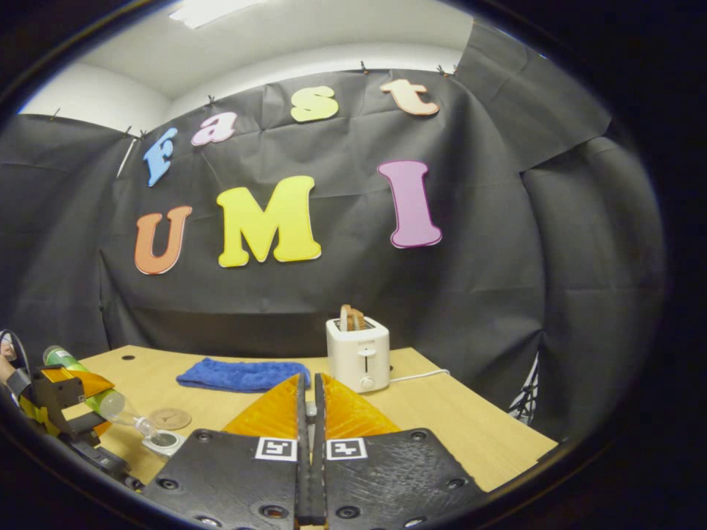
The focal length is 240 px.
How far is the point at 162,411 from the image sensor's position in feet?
0.912

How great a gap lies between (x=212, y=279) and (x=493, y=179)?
3.379ft

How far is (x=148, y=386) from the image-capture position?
0.360m

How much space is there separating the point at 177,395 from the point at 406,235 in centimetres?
79.9

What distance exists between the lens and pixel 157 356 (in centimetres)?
57.8

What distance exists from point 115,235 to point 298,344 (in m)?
1.051

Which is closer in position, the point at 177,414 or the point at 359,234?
the point at 177,414

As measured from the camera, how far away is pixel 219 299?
68.8 cm

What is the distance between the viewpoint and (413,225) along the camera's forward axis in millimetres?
689

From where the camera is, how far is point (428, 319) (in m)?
0.710

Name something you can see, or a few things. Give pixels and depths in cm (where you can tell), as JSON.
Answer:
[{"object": "wooden table", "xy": [442, 412], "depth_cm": 34.8}, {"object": "folded blue cloth", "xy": [242, 374], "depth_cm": 52.0}, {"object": "white toaster", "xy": [358, 353], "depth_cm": 46.2}, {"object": "coaster", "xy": [170, 418], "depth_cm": 26.5}, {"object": "bottle", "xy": [96, 397]}]

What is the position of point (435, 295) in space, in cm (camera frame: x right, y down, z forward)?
(25.8, 10.4, 70.0)

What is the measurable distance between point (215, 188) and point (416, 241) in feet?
2.500

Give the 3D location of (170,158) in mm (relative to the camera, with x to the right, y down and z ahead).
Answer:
(-861, -616, 786)

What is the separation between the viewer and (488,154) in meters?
0.643

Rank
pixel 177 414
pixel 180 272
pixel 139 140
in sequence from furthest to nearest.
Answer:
pixel 139 140 → pixel 180 272 → pixel 177 414

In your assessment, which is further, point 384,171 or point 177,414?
point 384,171

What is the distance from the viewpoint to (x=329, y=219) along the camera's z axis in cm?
72.7
